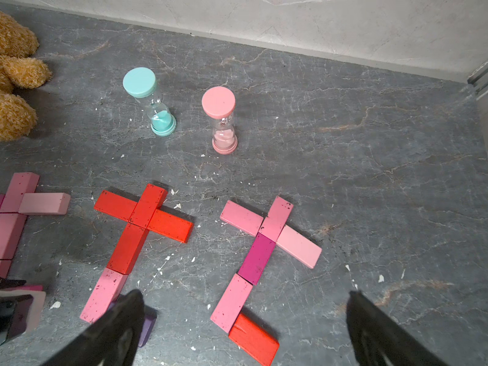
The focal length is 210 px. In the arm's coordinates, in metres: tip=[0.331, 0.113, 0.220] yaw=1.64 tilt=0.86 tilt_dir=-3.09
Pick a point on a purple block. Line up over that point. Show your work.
Purple block: pixel (262, 248)
Going straight down, the gripper lands at: (246, 283)
Offset right in the image ≈ 0.021 m
Offset up in the image ≈ 0.043 m
Image right, in the arm's axes = (cos(yaw), sin(yaw)) = (cos(1.64), sin(1.64)) = (-0.069, 0.998)
Image up, in the arm's axes = (-sin(yaw), cos(yaw)) = (-0.998, -0.069)
Move = offset right × image right + offset up × image up = 0.021 × (-0.069, 0.998) + 0.043 × (-0.998, -0.069) = (-0.044, 0.018) m
Target = tip + move = (0.331, 0.113) + (-0.044, 0.018) = (0.287, 0.131) m
Distance to move = √((-0.044)² + 0.018²) = 0.048 m
Lined up already (within 0.02 m)? 0.048 ≥ 0.02, so no
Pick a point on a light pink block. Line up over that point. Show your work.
Light pink block: pixel (38, 203)
Going straight down, the gripper lands at: (246, 283)
Offset right in the image ≈ -0.311 m
Offset up in the image ≈ 0.100 m
Image right, in the arm's axes = (cos(yaw), sin(yaw)) = (cos(1.64), sin(1.64)) = (-0.069, 0.998)
Image up, in the arm's axes = (-sin(yaw), cos(yaw)) = (-0.998, -0.069)
Move = offset right × image right + offset up × image up = -0.311 × (-0.069, 0.998) + 0.100 × (-0.998, -0.069) = (-0.078, -0.317) m
Target = tip + move = (0.331, 0.113) + (-0.078, -0.317) = (0.253, -0.204) m
Distance to move = √((-0.078)² + (-0.317)²) = 0.326 m
Lined up already (within 0.02 m)? 0.326 ≥ 0.02, so no
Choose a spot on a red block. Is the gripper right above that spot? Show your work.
Red block: pixel (251, 338)
Going straight down, the gripper lands at: (246, 283)
Offset right in the image ≈ 0.007 m
Offset up in the image ≈ -0.058 m
Image right, in the arm's axes = (cos(yaw), sin(yaw)) = (cos(1.64), sin(1.64)) = (-0.069, 0.998)
Image up, in the arm's axes = (-sin(yaw), cos(yaw)) = (-0.998, -0.069)
Move = offset right × image right + offset up × image up = 0.007 × (-0.069, 0.998) + (-0.058) × (-0.998, -0.069) = (0.057, 0.011) m
Target = tip + move = (0.331, 0.113) + (0.057, 0.011) = (0.388, 0.124) m
Distance to move = √(0.057² + 0.011²) = 0.058 m
Lined up (within 0.02 m)? 0.058 ≥ 0.02, so no
